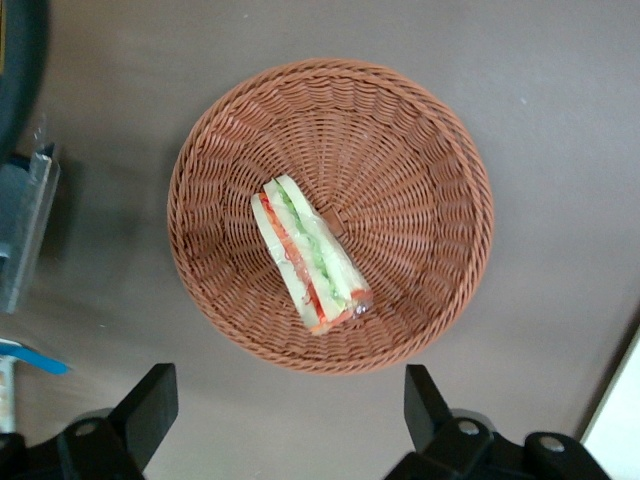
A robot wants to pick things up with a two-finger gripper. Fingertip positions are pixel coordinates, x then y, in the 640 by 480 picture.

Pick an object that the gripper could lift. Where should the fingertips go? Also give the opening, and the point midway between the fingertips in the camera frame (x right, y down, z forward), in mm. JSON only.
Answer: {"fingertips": [[291, 318], [359, 258]], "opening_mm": 78, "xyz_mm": [2, 36, 316]}

